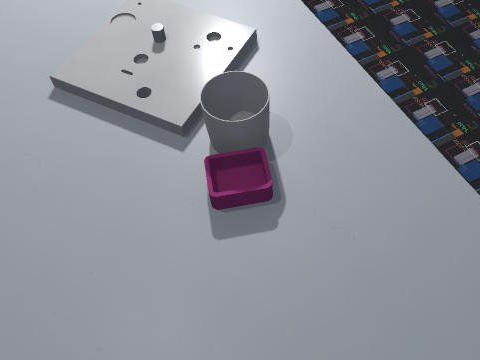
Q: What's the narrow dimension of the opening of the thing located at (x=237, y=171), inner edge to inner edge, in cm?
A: 4.7 centimeters
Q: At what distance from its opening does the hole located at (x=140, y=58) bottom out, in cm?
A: 0.8 centimeters
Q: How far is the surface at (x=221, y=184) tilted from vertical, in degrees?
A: 90 degrees
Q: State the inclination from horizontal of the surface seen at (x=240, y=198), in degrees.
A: 90 degrees
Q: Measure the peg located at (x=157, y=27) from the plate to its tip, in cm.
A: 2.0 centimeters
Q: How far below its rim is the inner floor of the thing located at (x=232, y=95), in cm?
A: 6.5 centimeters
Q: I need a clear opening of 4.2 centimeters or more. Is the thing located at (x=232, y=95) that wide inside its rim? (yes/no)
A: yes
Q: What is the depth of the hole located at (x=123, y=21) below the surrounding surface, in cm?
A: 0.3 centimeters
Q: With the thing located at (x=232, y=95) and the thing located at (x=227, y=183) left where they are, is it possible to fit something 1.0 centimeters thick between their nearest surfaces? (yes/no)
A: no
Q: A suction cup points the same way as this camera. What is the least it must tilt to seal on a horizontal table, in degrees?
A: 35 degrees
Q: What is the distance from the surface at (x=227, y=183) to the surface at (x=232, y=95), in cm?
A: 11.4 centimeters
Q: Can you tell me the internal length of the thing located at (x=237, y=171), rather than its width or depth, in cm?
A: 6.0 centimeters
